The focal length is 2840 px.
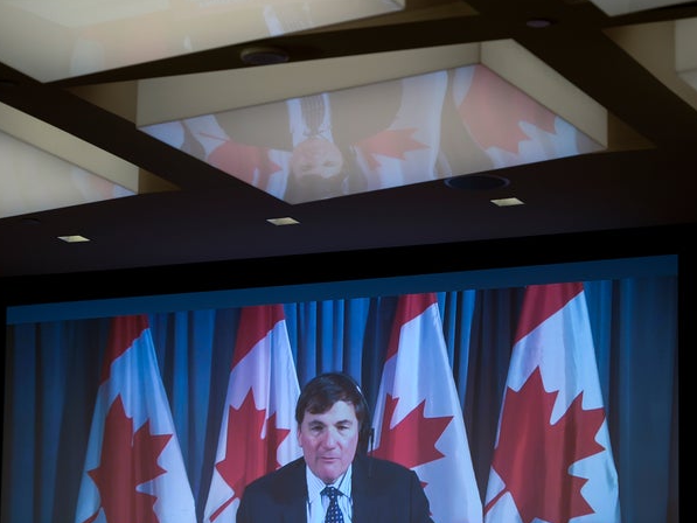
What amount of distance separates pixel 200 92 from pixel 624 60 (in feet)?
11.1

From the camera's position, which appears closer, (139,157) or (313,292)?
(139,157)

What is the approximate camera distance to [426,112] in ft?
54.7

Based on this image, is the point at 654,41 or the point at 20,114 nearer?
the point at 654,41

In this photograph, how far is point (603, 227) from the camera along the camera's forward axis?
20762 mm

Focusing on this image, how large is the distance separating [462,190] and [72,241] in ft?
15.0

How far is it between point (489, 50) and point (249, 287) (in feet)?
27.3

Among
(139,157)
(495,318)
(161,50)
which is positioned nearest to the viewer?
(161,50)

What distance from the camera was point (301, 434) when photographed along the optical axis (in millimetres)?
22580

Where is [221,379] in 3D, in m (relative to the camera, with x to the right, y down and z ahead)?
(-1.05, 0.98, 23.37)

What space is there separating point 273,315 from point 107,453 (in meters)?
2.06

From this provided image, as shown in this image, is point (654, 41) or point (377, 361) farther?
point (377, 361)

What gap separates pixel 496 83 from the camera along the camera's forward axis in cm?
1598

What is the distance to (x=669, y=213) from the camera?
19748 mm

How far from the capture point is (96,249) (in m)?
22.6

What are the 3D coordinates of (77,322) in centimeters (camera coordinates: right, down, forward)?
(-236, 53, 2471)

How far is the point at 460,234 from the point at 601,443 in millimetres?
2098

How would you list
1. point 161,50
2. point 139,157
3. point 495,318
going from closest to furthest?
1. point 161,50
2. point 139,157
3. point 495,318

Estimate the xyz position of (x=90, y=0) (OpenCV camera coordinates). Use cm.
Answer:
(-119, -121, 1313)

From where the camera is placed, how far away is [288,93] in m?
16.2

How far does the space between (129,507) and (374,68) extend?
334 inches

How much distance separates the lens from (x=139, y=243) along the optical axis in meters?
22.2

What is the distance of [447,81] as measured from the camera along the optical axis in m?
16.0
